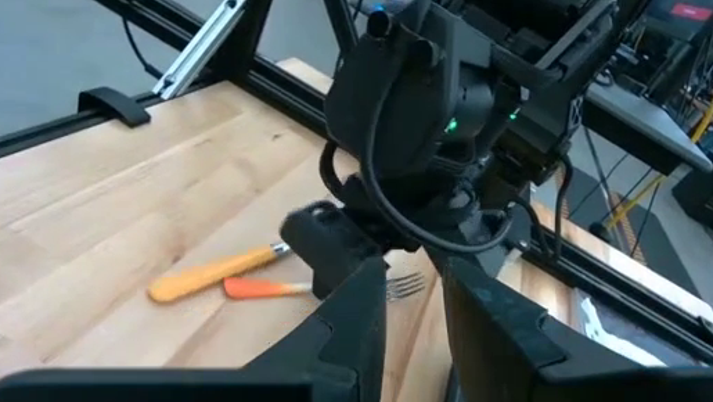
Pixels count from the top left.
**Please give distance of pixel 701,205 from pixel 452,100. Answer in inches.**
About 184.4 in.

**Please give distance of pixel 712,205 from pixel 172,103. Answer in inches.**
About 181.5 in.

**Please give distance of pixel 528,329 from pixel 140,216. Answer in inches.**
About 13.3 in.

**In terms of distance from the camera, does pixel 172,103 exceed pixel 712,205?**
No.

